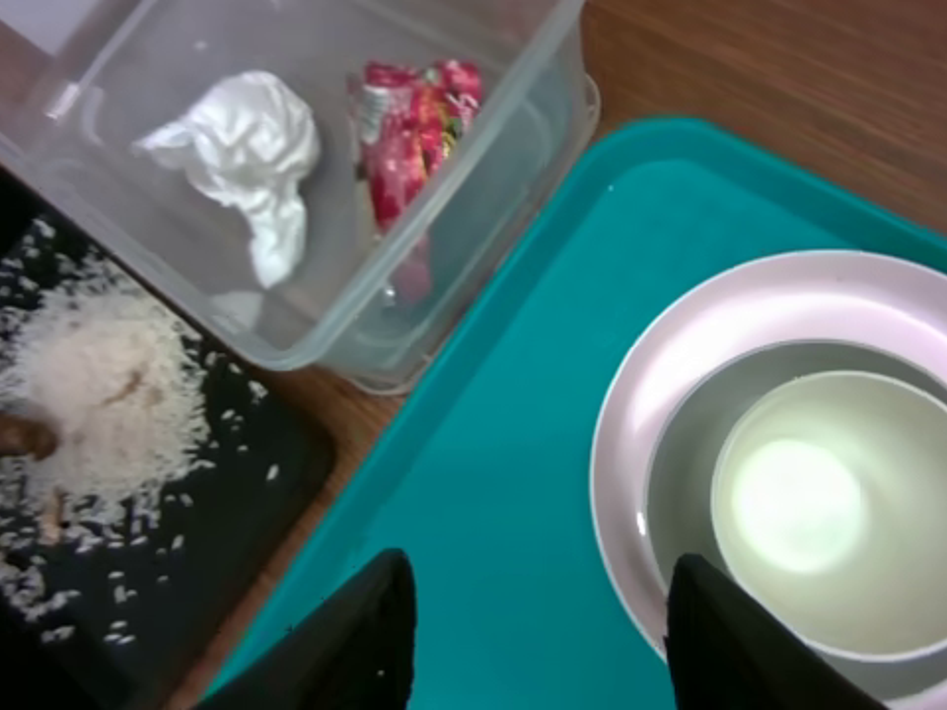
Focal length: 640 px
Q: Fingertips: closer than 120 mm to the cup at (861, 505)?
A: no
Q: my fingertips and the plate at (634, 425): how far apart? Give it in millimeters. No need to be exact. Leave out the unit.
A: 183
